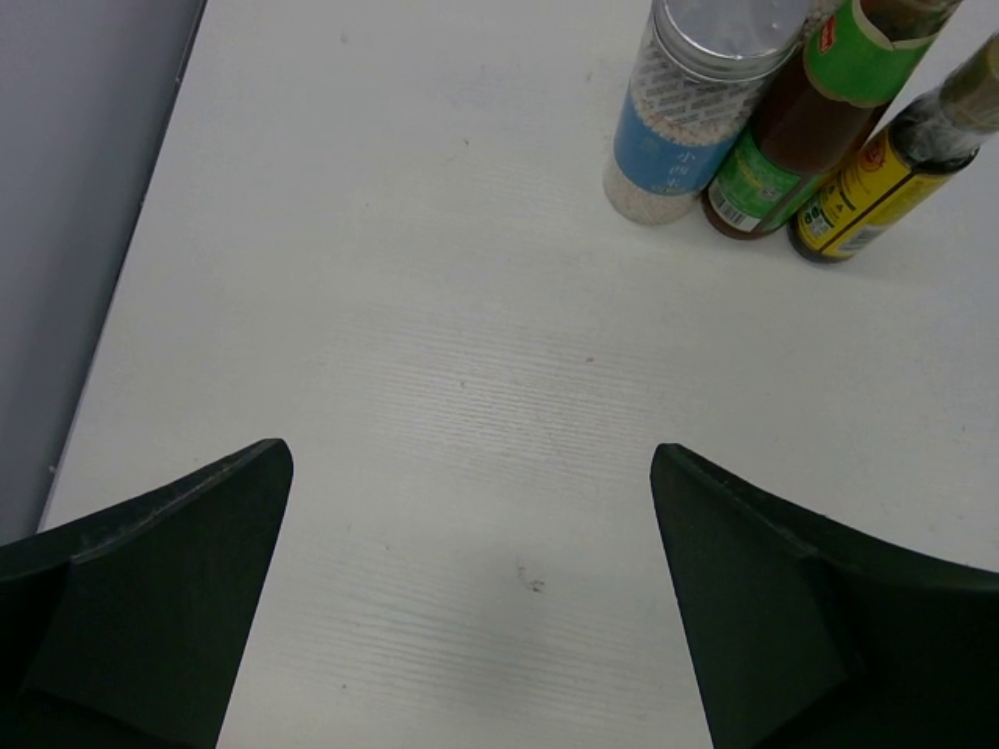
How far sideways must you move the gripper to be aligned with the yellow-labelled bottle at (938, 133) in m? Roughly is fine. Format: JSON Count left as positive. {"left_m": -0.18}
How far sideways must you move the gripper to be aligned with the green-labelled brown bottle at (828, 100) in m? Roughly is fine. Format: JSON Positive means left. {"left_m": -0.14}
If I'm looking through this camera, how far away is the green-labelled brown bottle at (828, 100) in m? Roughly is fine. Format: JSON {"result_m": 0.24}
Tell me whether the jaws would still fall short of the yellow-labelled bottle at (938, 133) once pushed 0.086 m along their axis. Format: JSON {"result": true}
